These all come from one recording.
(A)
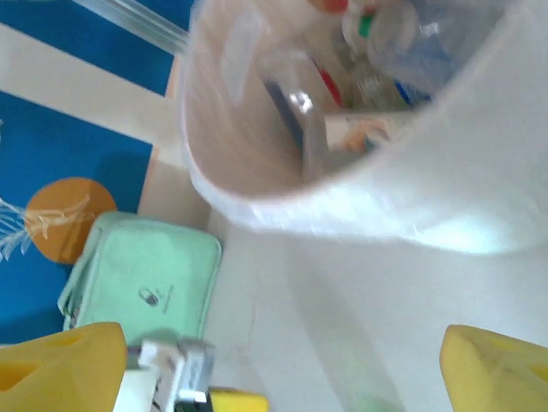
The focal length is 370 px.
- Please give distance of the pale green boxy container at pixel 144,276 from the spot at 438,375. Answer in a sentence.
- distance from the pale green boxy container at pixel 144,276 to the spot at 438,375 is roughly 46.4 cm
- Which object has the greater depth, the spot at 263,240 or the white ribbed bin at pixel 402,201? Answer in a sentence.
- Depth comparison of the spot at 263,240 and the white ribbed bin at pixel 402,201: the farther is the spot at 263,240.
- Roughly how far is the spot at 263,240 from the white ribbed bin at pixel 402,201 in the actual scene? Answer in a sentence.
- The direct distance between the spot at 263,240 and the white ribbed bin at pixel 402,201 works out to 49.3 cm.
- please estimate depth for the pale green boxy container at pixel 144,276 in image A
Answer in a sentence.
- The distance between the lens and the pale green boxy container at pixel 144,276 in image A is 62.4 cm.
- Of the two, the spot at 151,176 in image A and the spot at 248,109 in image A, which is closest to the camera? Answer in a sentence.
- Between the spot at 248,109 in image A and the spot at 151,176 in image A, the nearer to the camera turns out to be the spot at 248,109 in image A.
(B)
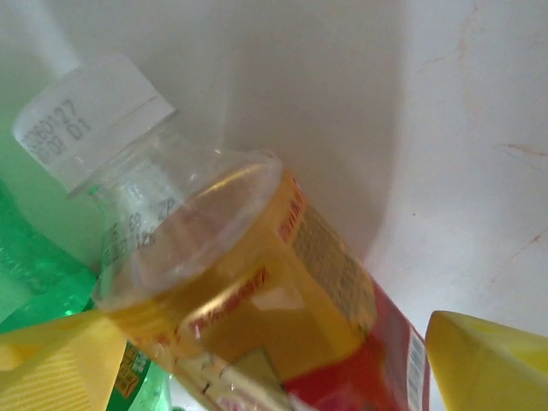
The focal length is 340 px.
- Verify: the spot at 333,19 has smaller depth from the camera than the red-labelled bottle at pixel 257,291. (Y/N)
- N
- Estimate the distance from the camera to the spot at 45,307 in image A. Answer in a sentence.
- In camera coordinates, the spot at 45,307 in image A has a depth of 65.1 cm.
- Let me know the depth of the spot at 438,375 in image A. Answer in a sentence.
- The camera is separated from the spot at 438,375 in image A by 38.0 cm.
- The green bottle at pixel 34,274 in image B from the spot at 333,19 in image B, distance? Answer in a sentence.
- A string stretched from the green bottle at pixel 34,274 in image B to the spot at 333,19 in image B would measure 13.6 cm.
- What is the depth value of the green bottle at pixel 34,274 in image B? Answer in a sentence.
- Relative to the camera, the green bottle at pixel 34,274 in image B sits at a depth of 12.6 cm.
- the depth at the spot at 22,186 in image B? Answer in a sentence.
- By my estimate, the spot at 22,186 in image B is 11.2 cm from the camera.
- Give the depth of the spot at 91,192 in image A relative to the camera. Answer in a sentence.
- The spot at 91,192 in image A lies at roughly 70.1 cm from the camera.
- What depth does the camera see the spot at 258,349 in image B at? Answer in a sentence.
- The depth of the spot at 258,349 in image B is 7.1 cm.
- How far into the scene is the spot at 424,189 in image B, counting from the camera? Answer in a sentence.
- The estimated depth of the spot at 424,189 in image B from the camera is 11.7 cm.
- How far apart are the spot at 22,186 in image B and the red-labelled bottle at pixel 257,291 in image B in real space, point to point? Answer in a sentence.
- Between the spot at 22,186 in image B and the red-labelled bottle at pixel 257,291 in image B, the distance is 9.5 cm.
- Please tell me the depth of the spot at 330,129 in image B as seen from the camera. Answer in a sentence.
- Relative to the camera, the spot at 330,129 in image B sits at a depth of 10.6 cm.
